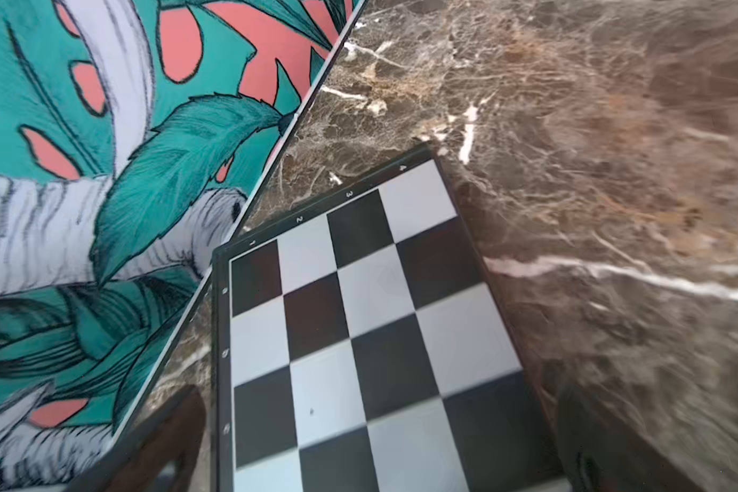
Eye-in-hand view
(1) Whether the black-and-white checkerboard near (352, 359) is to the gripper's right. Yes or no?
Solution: no
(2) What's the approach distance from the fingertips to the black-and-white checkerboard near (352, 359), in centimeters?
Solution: Roughly 4.7cm ahead of the tips.
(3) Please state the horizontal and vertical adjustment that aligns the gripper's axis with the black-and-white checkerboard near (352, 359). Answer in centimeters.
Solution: You'd move 1.1cm left and 4.0cm down.
